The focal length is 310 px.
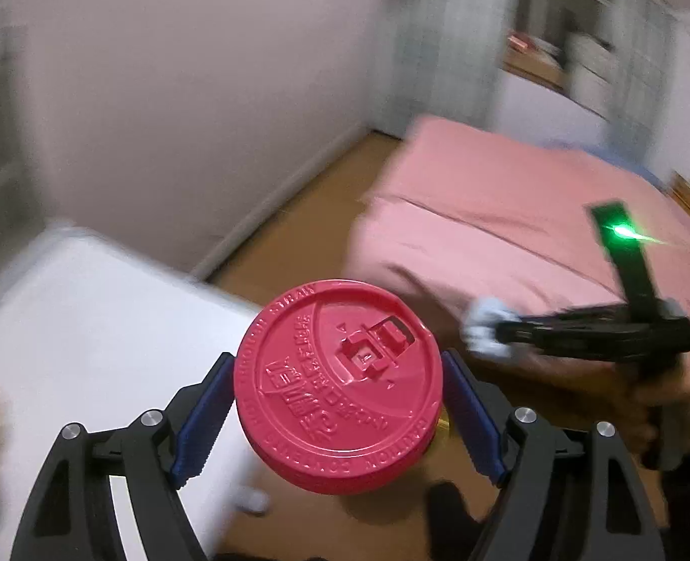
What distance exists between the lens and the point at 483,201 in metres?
0.996

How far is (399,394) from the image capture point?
9.5 cm

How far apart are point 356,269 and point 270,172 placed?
82.6 centimetres

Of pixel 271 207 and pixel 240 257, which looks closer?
pixel 240 257

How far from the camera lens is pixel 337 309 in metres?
0.115

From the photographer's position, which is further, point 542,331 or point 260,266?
point 260,266

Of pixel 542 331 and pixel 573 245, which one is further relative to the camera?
pixel 573 245

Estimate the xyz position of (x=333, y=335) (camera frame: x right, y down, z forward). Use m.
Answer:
(-0.004, 0.020, 0.109)

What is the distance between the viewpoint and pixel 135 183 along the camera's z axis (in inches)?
23.63

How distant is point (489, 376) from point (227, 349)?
96.8cm

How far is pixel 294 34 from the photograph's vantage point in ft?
3.127

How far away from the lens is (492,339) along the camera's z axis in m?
0.237

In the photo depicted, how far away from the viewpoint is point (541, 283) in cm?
67.8

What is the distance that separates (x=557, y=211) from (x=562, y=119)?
5.438ft

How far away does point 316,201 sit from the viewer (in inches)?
65.32

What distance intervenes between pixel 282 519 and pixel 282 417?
746 mm

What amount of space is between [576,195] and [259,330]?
180.4 cm

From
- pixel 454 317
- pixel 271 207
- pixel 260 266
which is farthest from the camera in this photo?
pixel 271 207

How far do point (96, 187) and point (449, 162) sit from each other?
1291 mm

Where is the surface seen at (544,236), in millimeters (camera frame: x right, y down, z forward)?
(712, -151, 926)

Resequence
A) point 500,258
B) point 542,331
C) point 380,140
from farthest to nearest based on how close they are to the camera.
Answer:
point 380,140
point 500,258
point 542,331

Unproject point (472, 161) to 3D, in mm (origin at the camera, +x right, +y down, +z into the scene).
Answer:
(609, -557, 1302)

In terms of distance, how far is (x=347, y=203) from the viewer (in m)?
1.673
